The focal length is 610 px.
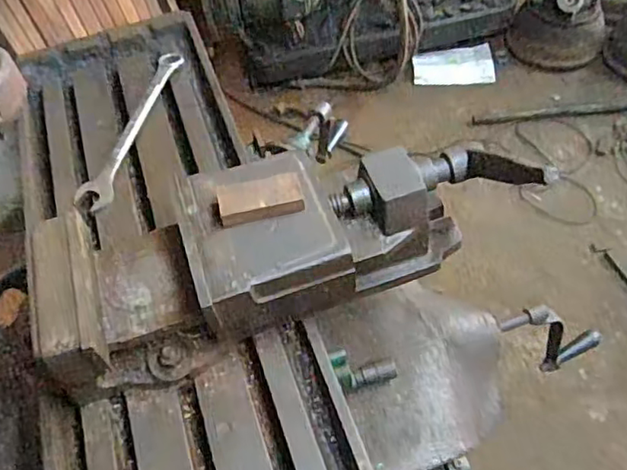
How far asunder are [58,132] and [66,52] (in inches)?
6.15

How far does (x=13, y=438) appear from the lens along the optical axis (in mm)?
713

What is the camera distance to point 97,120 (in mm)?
796

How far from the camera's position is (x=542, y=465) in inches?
53.30

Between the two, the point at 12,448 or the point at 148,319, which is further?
the point at 12,448

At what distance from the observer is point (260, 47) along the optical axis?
1.99 metres

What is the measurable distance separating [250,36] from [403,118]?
56.3 centimetres

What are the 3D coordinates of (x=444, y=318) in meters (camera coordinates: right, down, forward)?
(0.164, 0.104, 0.765)

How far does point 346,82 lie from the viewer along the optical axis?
2081 mm

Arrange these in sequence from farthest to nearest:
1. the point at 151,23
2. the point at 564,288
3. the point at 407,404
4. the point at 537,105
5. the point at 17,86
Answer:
the point at 537,105
the point at 564,288
the point at 151,23
the point at 407,404
the point at 17,86

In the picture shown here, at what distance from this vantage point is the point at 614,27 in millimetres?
2036

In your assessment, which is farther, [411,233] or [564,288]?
[564,288]

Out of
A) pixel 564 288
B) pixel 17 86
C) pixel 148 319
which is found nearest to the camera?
pixel 17 86

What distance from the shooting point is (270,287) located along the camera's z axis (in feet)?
1.67

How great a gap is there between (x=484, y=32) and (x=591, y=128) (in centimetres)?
54.0

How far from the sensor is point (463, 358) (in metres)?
0.77

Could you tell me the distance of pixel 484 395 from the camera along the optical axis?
2.613 feet

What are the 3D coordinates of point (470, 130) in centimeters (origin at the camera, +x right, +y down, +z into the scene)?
(50.6, -33.7, 197.9)

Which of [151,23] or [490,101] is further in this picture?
[490,101]

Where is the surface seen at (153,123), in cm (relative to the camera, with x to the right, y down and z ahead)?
(-20.3, -14.2, 78.0)

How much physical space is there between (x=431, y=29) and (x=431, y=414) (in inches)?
69.74

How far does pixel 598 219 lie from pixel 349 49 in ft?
3.12

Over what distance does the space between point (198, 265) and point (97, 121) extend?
1.239ft
